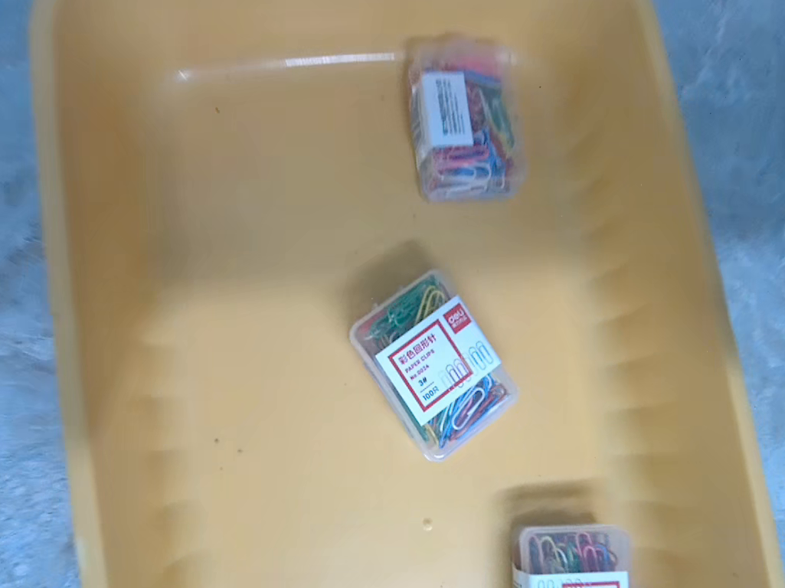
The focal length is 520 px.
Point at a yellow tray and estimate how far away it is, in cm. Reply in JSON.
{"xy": [221, 25], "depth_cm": 24.1}
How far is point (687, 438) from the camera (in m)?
0.238
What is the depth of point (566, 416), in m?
0.270
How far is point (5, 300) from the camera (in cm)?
23.2
